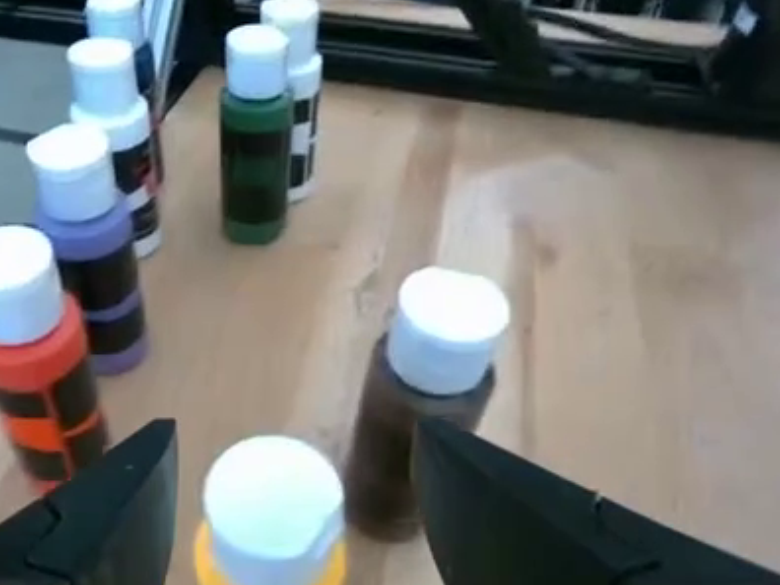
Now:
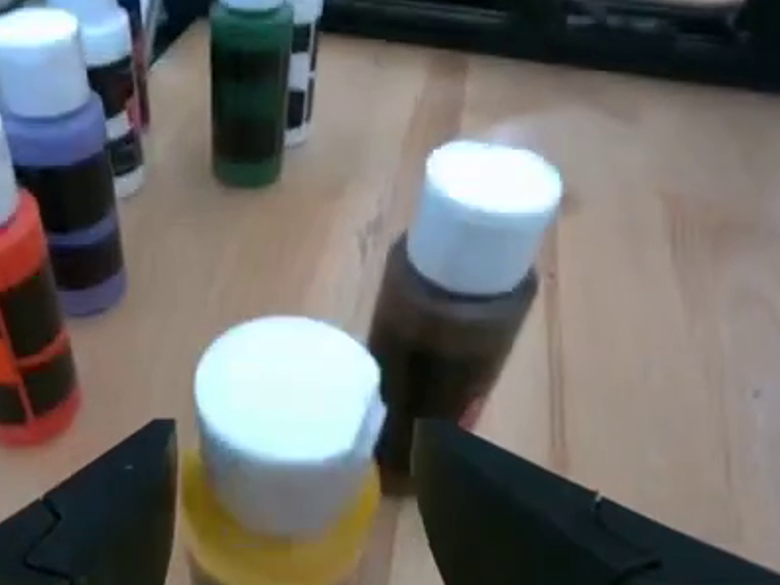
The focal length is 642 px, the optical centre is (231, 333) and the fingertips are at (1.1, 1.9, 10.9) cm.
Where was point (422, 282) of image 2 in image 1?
[399, 382]
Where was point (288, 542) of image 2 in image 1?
out of view
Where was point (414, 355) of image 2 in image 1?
[393, 436]
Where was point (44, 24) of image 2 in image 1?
[79, 146]
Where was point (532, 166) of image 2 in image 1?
[484, 293]
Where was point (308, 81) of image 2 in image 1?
[309, 146]
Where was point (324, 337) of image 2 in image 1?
[307, 464]
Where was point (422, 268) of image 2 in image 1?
[398, 372]
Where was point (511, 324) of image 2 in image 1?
[472, 413]
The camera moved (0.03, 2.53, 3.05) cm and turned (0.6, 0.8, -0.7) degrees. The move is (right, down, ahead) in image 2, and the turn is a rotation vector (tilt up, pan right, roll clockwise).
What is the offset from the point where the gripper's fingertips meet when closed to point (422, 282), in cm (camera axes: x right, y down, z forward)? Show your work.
Match in image 1: (399, 382)
Lens distortion: small
Without the rotation = (399, 382) rotated by (-0.6, -0.8, 0.7) degrees = (389, 391)
Disparity in y = 391 - 282 = 109 px
Pixels from centre = 391 - 333 = 58 px
Depth = (focal length * move down - pixels from centre * move ahead) / disparity = (642 * 2.53 - 58 * 3.05) / 109 = (1624.26 - 176.9) / 109 = 1447.36 / 109 = 13.3 cm
Right of the camera = (x - centre x) * depth / focal length = (422 - 231) * 13.3 / 642 = 4.0 cm
Down from the camera = (y - centre y) * depth / focal length = (282 - 333) * 13.3 / 642 = -1.1 cm
Offset = (right, down, depth) - fingertips = (4.0, -1.1, 13.3) - (1.1, 1.9, 10.9) = (2.9, -3.0, 2.4) cm
Between the fingers? no
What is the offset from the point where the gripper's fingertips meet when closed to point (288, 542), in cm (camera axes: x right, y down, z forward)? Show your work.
Match in image 1: out of view, so can't triangulate
Depth by eye ~ 9.2 cm
Right of the camera = (x - centre x) * depth / focal length = (288 - 231) * 9.2 / 642 = 0.8 cm
Down from the camera = (y - centre y) * depth / focal length = (542 - 333) * 9.2 / 642 = 3.0 cm
Offset = (right, down, depth) - fingertips = (0.8, 3.0, 9.2) - (1.1, 1.9, 10.9) = (-0.3, 1.1, -1.7) cm
Between the fingers? yes
